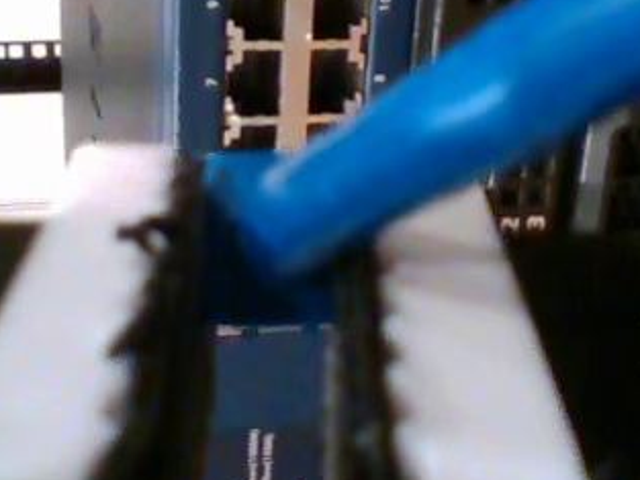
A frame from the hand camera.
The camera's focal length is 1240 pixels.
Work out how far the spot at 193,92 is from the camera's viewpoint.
Maybe 22 centimetres.
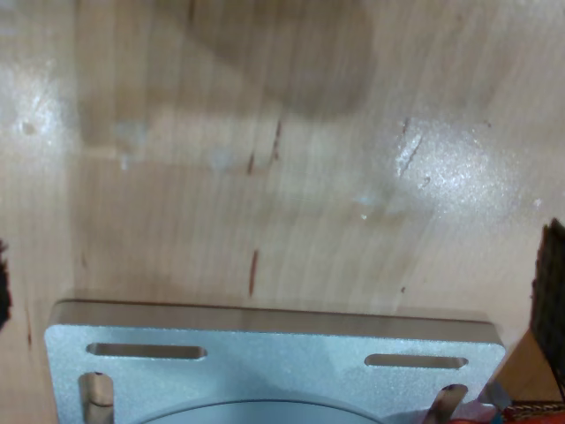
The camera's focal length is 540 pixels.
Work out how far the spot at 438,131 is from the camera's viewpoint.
Maybe 10 centimetres.
